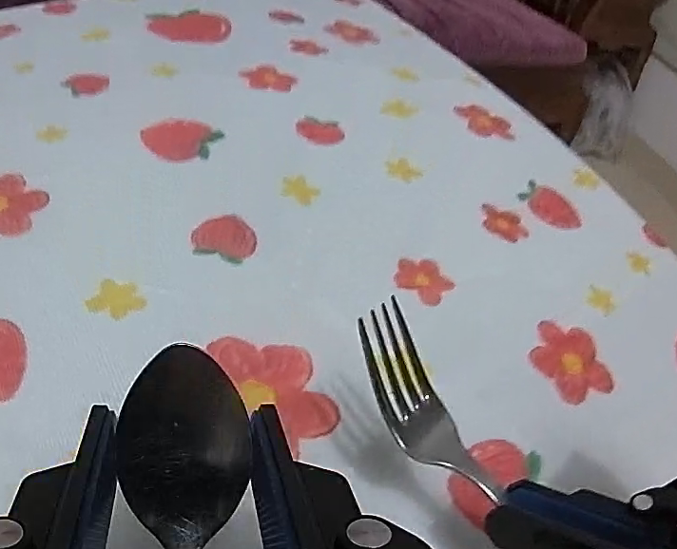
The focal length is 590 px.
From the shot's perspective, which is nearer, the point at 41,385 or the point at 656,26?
the point at 41,385

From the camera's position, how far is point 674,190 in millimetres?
1628

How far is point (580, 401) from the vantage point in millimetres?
293

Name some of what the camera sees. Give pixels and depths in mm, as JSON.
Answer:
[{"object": "dark metal spoon", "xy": [183, 468], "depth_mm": 107}, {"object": "white cloth", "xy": [16, 126], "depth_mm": 335}, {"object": "fork", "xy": [415, 402], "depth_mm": 197}]

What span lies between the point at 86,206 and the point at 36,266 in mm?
51

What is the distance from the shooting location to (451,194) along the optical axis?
39.1cm

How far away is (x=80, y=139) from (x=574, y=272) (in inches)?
13.16

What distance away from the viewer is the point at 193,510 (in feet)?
0.351

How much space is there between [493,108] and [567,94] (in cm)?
78.4

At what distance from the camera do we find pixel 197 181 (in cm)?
33.5

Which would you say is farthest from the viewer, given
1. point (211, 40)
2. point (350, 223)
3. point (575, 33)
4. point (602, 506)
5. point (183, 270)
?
point (575, 33)

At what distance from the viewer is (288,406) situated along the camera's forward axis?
0.247m

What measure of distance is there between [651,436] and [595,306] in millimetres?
92

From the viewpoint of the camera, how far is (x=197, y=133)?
14.62 inches

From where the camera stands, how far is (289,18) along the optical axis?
21.69 inches

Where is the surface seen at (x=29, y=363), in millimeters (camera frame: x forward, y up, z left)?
(225, -39, 132)

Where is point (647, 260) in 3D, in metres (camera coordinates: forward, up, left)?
(0.405, 0.010, -0.242)

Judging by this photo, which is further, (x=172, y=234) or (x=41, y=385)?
(x=172, y=234)
